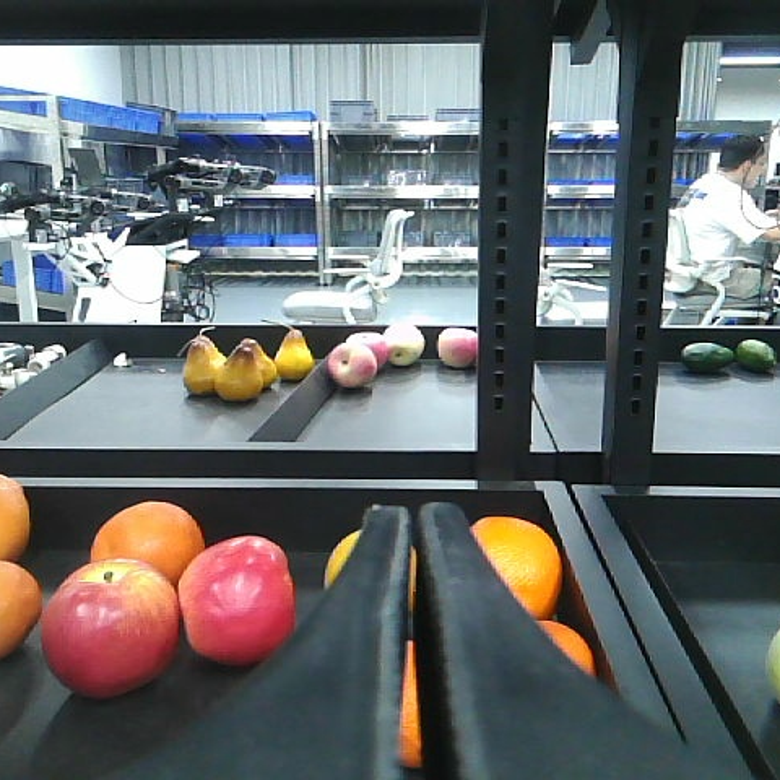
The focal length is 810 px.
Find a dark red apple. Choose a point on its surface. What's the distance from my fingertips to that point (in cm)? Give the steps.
Where the fingertips would meet: pixel (413, 563), depth ≈ 12.0 cm
Dark red apple: pixel (111, 621), depth ≈ 55.7 cm
Ahead = object depth - fingertip depth = 55.7 - 12.0 = 43.7 cm
Right of the fingertips ≈ -20.7 cm
Down from the fingertips ≈ 14.8 cm
Straight-line distance = √(ahead² + right² + down²) = √(43.7² + (-20.7)² + 14.8²) = 50.6 cm
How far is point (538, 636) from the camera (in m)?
0.08
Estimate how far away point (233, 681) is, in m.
0.60
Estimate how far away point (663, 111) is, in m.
0.73
